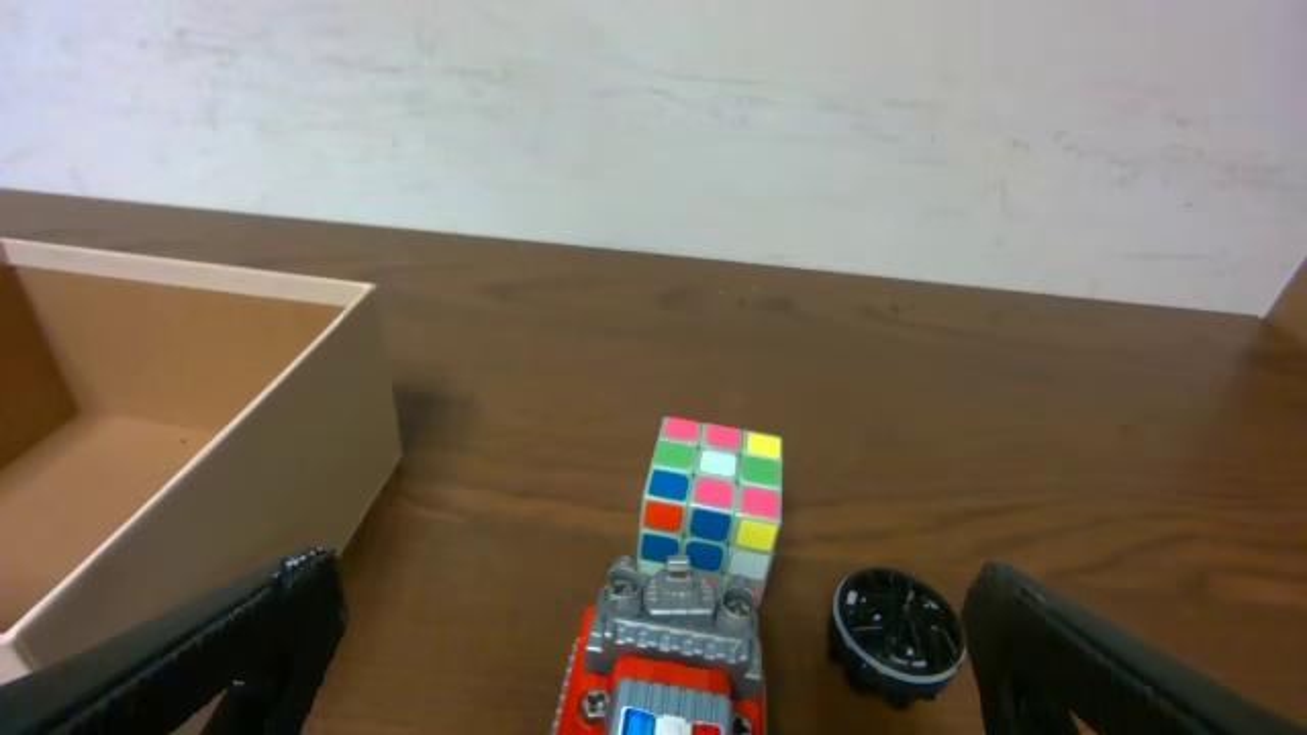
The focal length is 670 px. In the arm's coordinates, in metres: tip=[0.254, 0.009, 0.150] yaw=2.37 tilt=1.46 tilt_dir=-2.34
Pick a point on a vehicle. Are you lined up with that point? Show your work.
Vehicle: at (670, 664)
Going straight down, the gripper lands: below the picture
Offset right in the picture ≈ 0.009 m
Offset up in the picture ≈ 0.056 m
Picture right, in the arm's axes = (cos(yaw), sin(yaw)) = (cos(2.37), sin(2.37)) = (-0.717, 0.697)
Picture up, in the arm's axes = (-sin(yaw), cos(yaw)) = (-0.697, -0.717)
Move = offset right * picture right + offset up * picture up = 0.009 * (-0.717, 0.697) + 0.056 * (-0.697, -0.717) = (-0.045, -0.034) m
New position = tip + move = (0.254, 0.009) + (-0.045, -0.034) = (0.209, -0.025) m
Distance to move = sqrt((-0.045)^2 + (-0.034)^2) = 0.056 m
Lined up (within 0.02 m)? 0.056 >= 0.02, so no
